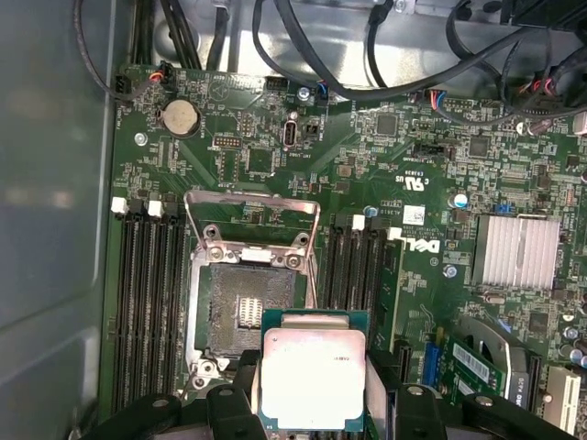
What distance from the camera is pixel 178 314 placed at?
0.223 meters

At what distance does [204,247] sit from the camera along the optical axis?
0.221 meters

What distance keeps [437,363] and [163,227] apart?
18.3cm

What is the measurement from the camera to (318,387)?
0.150 m

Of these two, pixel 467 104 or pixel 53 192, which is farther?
pixel 467 104

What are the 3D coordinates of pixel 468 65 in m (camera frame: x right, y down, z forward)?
(0.100, -0.091, 0.204)

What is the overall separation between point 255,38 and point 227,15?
2.8 centimetres

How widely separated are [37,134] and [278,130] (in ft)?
0.401

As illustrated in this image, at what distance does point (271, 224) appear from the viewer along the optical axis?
0.223 meters

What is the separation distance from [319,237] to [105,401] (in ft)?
0.557

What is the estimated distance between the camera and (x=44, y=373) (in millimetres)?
177

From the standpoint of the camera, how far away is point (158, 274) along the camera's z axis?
0.221 metres

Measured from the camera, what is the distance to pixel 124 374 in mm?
225

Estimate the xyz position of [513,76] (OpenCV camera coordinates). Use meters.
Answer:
(0.141, -0.095, 0.228)

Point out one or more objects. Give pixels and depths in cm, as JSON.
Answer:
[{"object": "cpu", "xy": [312, 378], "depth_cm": 15.0}, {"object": "motherboard", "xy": [276, 148], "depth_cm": 22.1}, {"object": "open socket", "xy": [240, 307], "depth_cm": 22.1}]

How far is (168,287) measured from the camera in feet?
0.729

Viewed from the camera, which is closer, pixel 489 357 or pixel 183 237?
pixel 489 357
